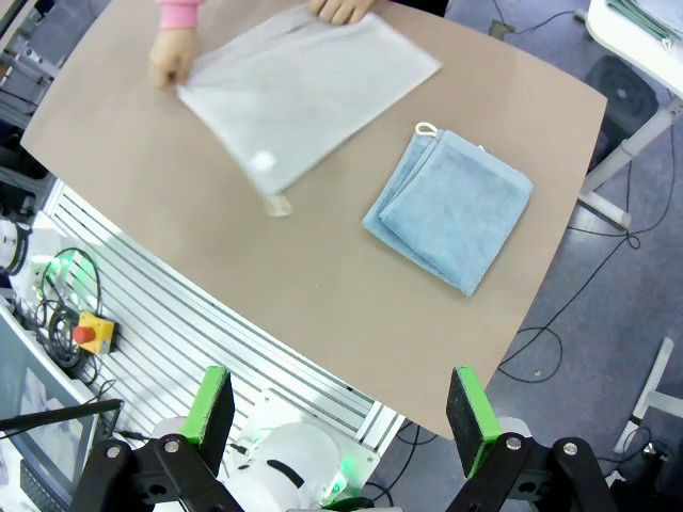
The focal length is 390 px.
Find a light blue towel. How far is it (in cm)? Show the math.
Position in the image: (451, 203)
Edge pixels: (395, 173), (504, 241)
Apparent size = sqrt((504 - 395)^2 + (241 - 173)^2) = 128 px
True size ≈ 17.6 cm
Distance from the camera = focal length * true size / apparent size = 390 * 17.6 / 128 = 53.6 cm
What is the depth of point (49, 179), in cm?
165.7
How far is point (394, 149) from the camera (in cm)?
54.7
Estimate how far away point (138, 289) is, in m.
0.750
